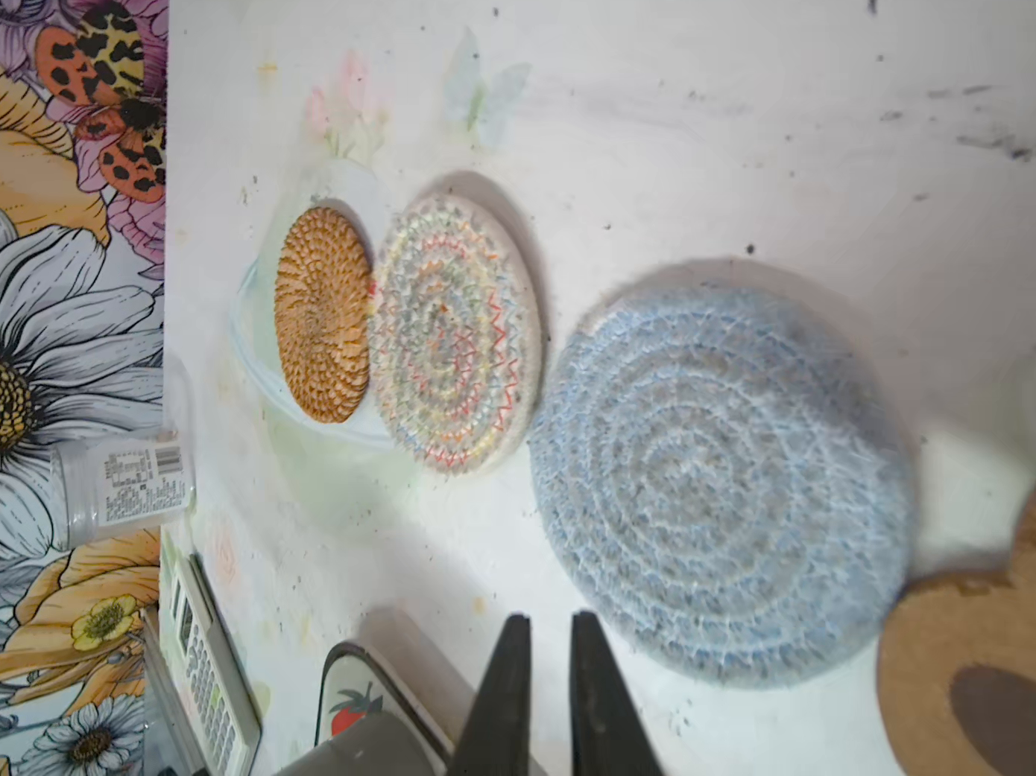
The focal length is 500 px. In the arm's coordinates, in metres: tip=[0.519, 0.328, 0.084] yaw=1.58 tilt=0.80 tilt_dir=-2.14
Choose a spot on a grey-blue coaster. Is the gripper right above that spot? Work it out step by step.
Grey-blue coaster: at (724, 470)
Going straight down, the gripper lands at: (686, 534)
Error right in the image ≈ 0.011 m
Error up in the image ≈ 0.019 m
Image right, in the arm's axes = (cos(yaw), sin(yaw)) = (cos(1.58), sin(1.58)) = (-0.009, 1.000)
Image up, in the arm's axes = (-sin(yaw), cos(yaw)) = (-1.000, -0.009)
Move = error right × image right + error up × image up = 0.011 × (-0.009, 1.000) + 0.019 × (-1.000, -0.009) = (-0.019, 0.011) m
New position = tip + move = (0.519, 0.328) + (-0.019, 0.011) = (0.500, 0.339) m
Distance to move = √((-0.019)² + 0.011²) = 0.022 m
Lined up (within 0.02 m)? 0.022 ≥ 0.02, so no
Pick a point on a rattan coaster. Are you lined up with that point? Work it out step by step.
Rattan coaster: at (321, 284)
Going straight down, the gripper lands at: (686, 534)
Error right in the image ≈ -0.202 m
Error up in the image ≈ 0.074 m
Image right, in the arm's axes = (cos(yaw), sin(yaw)) = (cos(1.58), sin(1.58)) = (-0.009, 1.000)
Image up, in the arm's axes = (-sin(yaw), cos(yaw)) = (-1.000, -0.009)
Move = error right × image right + error up × image up = -0.202 × (-0.009, 1.000) + 0.074 × (-1.000, -0.009) = (-0.072, -0.203) m
New position = tip + move = (0.519, 0.328) + (-0.072, -0.203) = (0.447, 0.125) m
Distance to move = √((-0.072)² + (-0.203)²) = 0.215 m
Lined up (within 0.02 m)? 0.215 ≥ 0.02, so no
